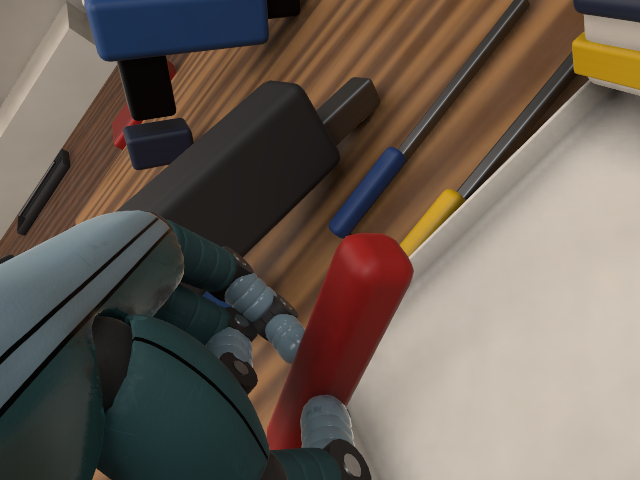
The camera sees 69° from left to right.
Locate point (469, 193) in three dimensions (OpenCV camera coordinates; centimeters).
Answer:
(10.7, -3.3, 33.4)

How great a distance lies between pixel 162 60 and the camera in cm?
59.9

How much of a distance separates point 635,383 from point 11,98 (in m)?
2.677

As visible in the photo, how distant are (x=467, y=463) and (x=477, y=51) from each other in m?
0.307

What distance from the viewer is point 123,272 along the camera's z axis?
0.292 ft

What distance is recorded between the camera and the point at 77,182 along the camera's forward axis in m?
1.329

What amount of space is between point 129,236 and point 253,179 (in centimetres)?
28.8

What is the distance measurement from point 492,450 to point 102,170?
3.911 feet

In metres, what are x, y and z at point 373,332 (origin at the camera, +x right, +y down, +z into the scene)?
(0.014, 0.024, 0.119)

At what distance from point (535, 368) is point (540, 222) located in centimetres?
9.2

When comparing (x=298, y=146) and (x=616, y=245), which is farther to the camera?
(x=298, y=146)

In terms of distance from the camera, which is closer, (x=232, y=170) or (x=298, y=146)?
(x=232, y=170)

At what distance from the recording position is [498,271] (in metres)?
0.303

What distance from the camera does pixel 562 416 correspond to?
0.247 metres

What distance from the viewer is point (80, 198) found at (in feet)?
4.083

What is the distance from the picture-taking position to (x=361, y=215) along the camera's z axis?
0.401 m

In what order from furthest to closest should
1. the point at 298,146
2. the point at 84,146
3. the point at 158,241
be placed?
the point at 84,146 > the point at 298,146 > the point at 158,241

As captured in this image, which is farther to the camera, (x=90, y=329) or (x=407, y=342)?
(x=407, y=342)

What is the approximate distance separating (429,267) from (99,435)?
290 mm

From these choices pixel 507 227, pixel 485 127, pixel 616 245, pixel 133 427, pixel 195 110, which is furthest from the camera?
pixel 195 110

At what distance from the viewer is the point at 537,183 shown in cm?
30.9

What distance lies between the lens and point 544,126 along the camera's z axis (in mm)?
294

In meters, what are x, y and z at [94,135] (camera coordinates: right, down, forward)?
(-0.680, -0.315, 1.411)
